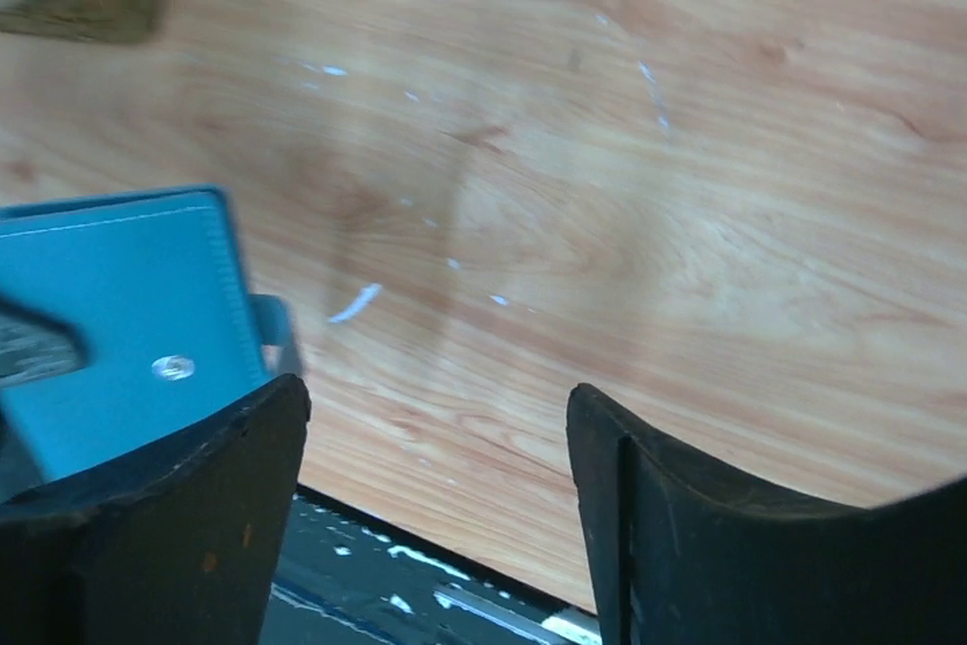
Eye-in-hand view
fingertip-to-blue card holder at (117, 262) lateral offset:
0.087 m to the left
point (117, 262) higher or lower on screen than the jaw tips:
higher
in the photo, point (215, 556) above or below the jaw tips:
below
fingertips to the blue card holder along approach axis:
0.030 m
